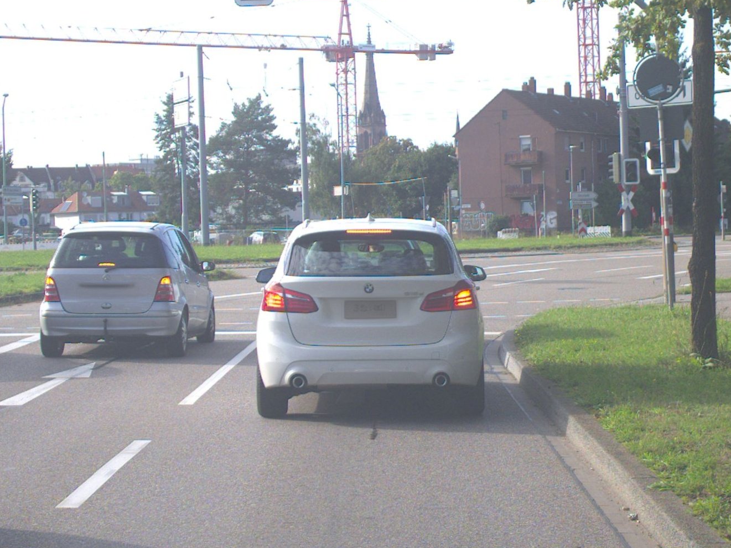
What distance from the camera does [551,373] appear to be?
56.5 ft

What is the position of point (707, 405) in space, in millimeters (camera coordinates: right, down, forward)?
(2464, 943, 13633)

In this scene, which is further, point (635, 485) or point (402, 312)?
point (402, 312)

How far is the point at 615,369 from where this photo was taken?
16685mm

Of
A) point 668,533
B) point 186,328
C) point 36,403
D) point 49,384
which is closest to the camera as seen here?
point 668,533

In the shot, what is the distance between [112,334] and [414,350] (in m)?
7.92

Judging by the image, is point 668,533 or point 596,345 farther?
point 596,345

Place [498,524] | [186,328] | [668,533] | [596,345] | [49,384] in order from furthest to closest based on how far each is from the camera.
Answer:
[186,328]
[596,345]
[49,384]
[498,524]
[668,533]

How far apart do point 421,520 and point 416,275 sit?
190 inches

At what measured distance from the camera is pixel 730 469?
33.2 feet

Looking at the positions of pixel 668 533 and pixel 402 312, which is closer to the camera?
pixel 668 533

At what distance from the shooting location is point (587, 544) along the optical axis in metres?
9.11

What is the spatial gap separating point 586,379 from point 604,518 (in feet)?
19.8

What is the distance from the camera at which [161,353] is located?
22266 mm

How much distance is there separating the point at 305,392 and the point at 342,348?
70 centimetres

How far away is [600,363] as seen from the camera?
58.0 feet

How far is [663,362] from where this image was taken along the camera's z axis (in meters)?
16.9

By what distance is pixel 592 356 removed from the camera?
18.6 m

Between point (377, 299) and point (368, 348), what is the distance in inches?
14.4

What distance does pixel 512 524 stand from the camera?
31.9 ft

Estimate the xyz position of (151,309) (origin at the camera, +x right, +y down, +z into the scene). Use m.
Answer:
(-2.41, 0.40, 21.42)

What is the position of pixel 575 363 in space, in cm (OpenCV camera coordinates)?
(198, 84, 1785)

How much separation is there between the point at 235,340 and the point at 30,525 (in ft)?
47.5
